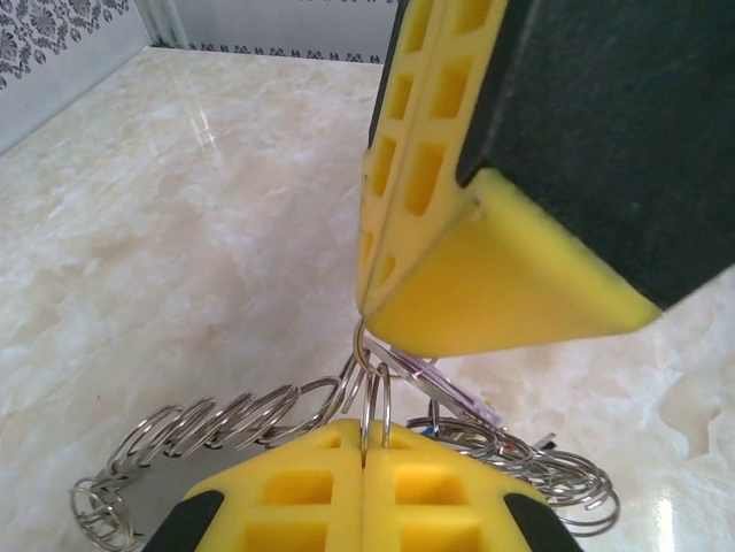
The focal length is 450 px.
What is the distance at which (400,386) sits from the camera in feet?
0.873

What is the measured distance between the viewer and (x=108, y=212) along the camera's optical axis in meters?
0.397

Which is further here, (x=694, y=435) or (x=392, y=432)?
(x=694, y=435)

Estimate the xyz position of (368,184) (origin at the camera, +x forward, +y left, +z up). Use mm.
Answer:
(88, -2, 18)

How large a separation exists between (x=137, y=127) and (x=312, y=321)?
339 mm

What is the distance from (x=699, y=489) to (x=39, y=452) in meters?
0.355

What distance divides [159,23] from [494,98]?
77.0 centimetres

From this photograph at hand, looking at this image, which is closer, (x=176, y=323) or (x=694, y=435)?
(x=694, y=435)

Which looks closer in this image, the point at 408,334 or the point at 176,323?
the point at 408,334

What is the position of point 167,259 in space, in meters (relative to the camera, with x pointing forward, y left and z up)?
(0.353, 0.151, 0.016)

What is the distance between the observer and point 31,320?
32.5 cm

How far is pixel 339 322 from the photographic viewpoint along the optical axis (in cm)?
30.0

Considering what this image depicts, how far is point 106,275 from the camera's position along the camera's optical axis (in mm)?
348

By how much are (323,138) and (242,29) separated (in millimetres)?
326

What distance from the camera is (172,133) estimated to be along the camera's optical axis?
1.544 feet

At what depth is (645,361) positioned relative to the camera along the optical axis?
261 millimetres

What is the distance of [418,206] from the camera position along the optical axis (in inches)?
2.56
